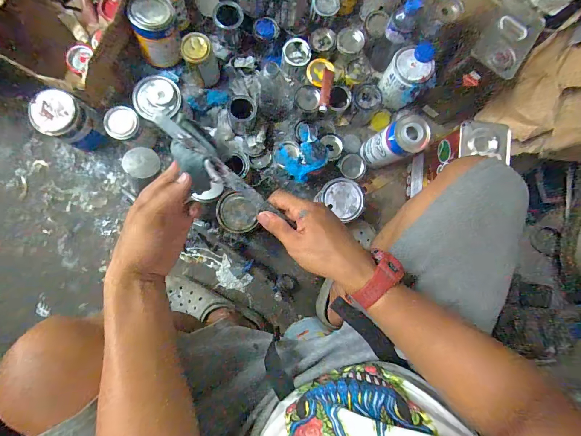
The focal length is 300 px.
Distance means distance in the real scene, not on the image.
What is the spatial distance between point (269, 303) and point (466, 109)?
0.670 meters

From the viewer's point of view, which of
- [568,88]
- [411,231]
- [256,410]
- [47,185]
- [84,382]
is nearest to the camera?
[84,382]

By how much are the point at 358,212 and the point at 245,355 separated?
0.406m

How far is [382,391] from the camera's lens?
0.346m

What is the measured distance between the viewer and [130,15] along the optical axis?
0.663 meters

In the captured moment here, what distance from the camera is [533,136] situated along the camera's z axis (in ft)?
2.101

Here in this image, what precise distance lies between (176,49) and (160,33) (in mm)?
46

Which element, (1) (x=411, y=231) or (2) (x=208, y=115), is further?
(2) (x=208, y=115)

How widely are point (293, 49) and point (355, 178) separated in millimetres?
367

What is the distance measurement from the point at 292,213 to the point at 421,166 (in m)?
0.520

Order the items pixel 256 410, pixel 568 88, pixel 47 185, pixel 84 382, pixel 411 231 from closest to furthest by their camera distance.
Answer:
pixel 84 382, pixel 256 410, pixel 411 231, pixel 568 88, pixel 47 185

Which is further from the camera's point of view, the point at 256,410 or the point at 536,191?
the point at 536,191

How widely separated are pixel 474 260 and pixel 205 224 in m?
0.536

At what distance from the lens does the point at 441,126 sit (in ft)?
2.491

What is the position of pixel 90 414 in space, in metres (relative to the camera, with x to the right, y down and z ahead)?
(-0.205, 0.201, 0.306)

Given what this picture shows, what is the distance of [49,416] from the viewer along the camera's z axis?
12.40 inches

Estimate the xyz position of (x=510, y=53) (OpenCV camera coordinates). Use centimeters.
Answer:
(45.7, -34.2, 62.0)

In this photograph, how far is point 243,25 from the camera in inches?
29.51

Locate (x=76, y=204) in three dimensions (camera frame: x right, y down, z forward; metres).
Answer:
(-0.549, -0.036, 0.766)

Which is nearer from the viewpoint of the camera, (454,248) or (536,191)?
(454,248)

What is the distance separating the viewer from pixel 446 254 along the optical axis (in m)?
0.395

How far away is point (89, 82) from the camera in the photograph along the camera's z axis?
662 millimetres

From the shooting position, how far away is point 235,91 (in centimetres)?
79.0
